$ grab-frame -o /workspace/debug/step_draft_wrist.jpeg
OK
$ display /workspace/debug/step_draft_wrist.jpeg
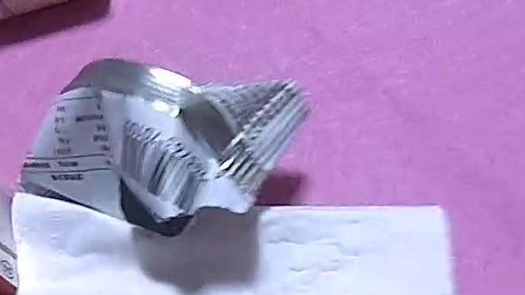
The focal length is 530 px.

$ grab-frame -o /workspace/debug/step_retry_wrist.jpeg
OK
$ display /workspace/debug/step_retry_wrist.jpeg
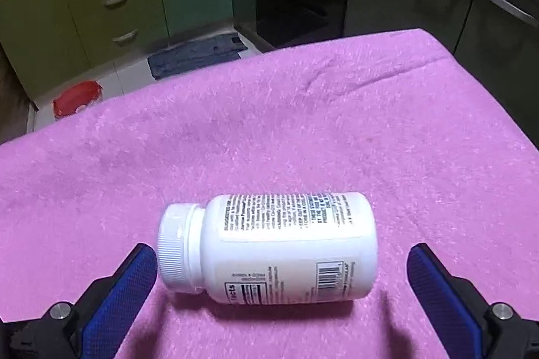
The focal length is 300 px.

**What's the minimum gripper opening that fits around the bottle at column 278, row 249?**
~44 millimetres

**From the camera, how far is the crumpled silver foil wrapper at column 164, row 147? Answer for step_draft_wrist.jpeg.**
~114 millimetres

